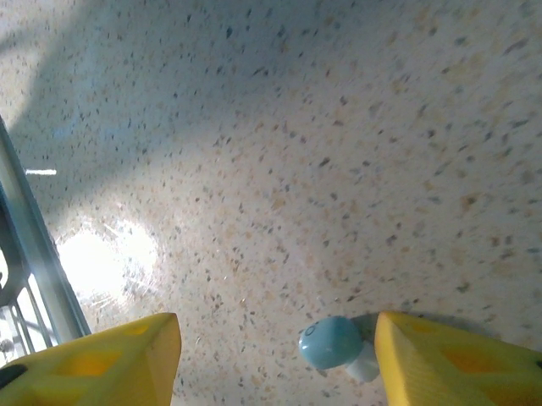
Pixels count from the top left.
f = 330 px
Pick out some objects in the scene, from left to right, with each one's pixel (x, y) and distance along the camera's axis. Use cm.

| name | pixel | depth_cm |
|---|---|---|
| metal wire rack | [40, 309] | 25.0 |
| teal and white bottle | [329, 342] | 10.9 |

